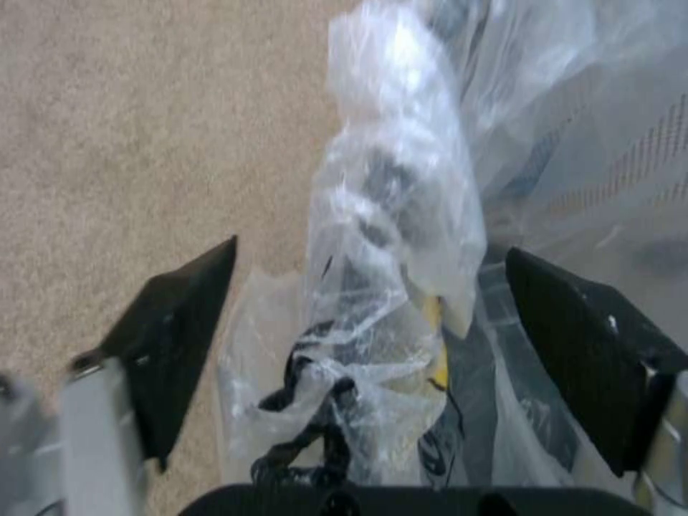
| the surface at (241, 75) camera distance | 36.8 centimeters. |
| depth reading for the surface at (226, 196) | 34.3 centimeters. |
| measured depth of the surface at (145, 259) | 33.3 centimeters. |
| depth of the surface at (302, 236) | 33.6 centimeters. |
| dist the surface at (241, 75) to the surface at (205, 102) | 4.3 centimeters. |
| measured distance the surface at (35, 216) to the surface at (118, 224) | 8.8 centimeters. |
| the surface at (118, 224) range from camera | 33.9 centimeters. |
